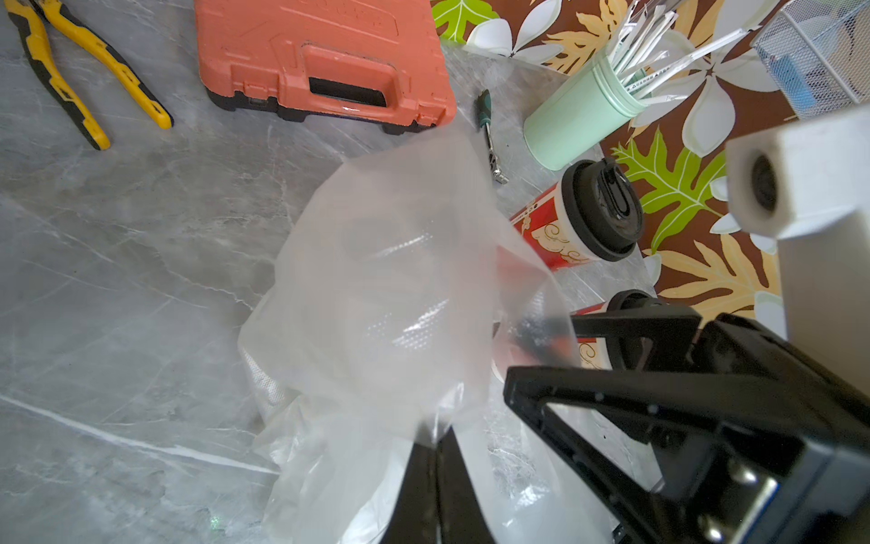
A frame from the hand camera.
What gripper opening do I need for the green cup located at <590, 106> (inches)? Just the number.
3.9
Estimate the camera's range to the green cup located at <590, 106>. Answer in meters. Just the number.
0.437
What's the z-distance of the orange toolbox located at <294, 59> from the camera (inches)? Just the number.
11.4
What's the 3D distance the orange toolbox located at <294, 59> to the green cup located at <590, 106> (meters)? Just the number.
0.388
